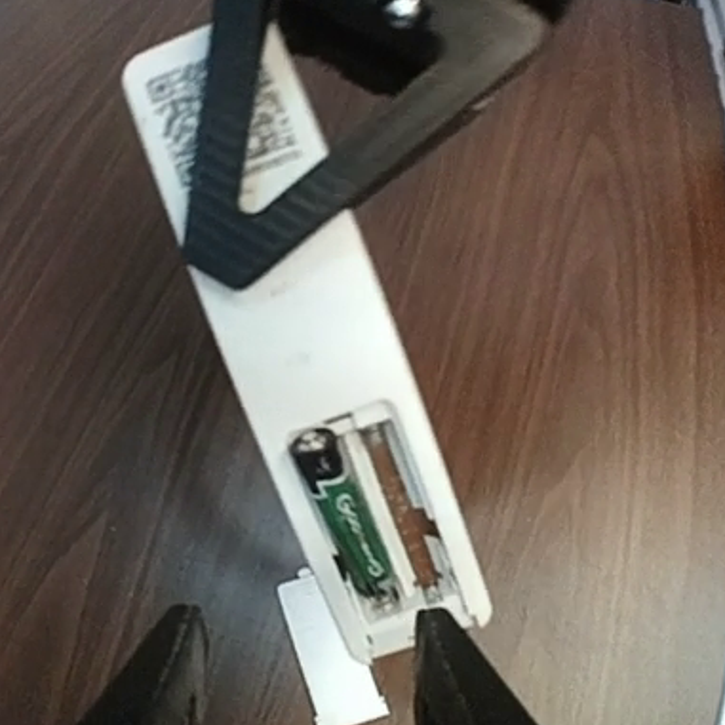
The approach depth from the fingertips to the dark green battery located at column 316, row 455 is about 3.8 centimetres.
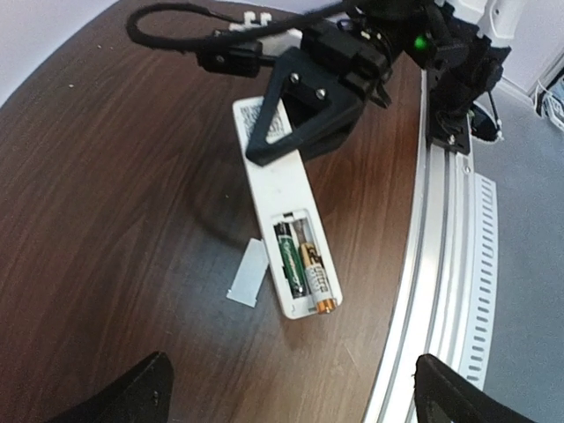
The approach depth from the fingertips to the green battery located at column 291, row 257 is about 8.4 centimetres.
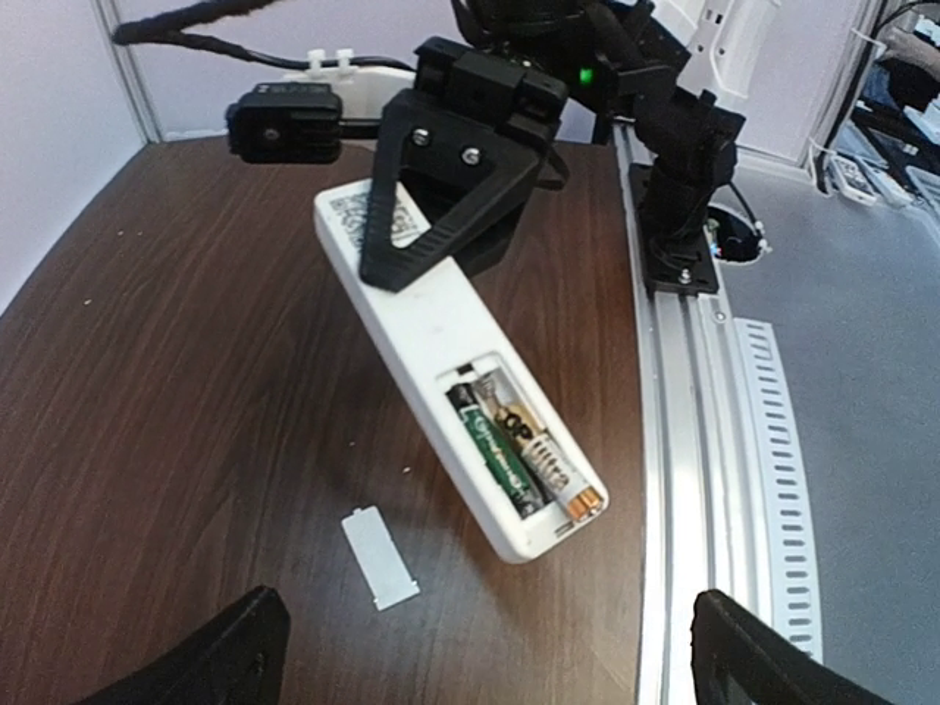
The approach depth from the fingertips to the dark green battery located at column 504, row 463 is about 5.6 centimetres.
